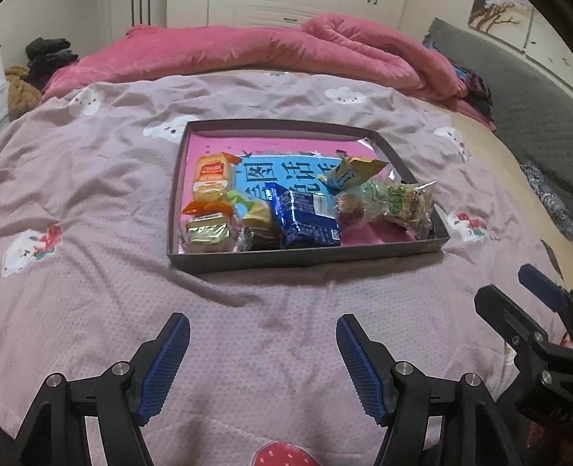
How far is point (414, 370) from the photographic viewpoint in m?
0.070

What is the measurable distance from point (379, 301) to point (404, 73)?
0.903 meters

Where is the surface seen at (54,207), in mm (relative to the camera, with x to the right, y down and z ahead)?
(-285, -39, 213)

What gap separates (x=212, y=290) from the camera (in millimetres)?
193

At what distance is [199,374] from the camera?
0.155 metres

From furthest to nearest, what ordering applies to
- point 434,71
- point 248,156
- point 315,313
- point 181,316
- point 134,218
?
point 434,71
point 248,156
point 134,218
point 315,313
point 181,316

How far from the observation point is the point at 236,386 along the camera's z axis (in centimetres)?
15.6

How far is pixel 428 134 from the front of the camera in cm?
47.1

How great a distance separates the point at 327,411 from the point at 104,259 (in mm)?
224

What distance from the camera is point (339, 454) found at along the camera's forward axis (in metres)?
0.132

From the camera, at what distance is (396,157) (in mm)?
348

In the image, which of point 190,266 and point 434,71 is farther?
point 434,71

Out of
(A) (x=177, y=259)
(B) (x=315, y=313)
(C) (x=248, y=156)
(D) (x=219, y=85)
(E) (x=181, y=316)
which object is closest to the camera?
(E) (x=181, y=316)

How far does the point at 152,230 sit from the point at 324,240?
0.539ft

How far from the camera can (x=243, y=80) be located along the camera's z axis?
1.478 feet

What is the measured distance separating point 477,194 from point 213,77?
0.578 meters

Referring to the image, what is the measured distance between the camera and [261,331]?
18.7 centimetres

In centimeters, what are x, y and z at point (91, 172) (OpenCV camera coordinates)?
(-23.8, -8.1, 23.7)

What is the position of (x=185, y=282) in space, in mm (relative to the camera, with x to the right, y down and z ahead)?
(-81, 40, 189)

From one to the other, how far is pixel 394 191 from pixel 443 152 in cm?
27.5

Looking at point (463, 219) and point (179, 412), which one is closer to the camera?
point (179, 412)

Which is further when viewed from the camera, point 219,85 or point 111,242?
point 219,85

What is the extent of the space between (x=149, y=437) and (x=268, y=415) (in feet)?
0.301
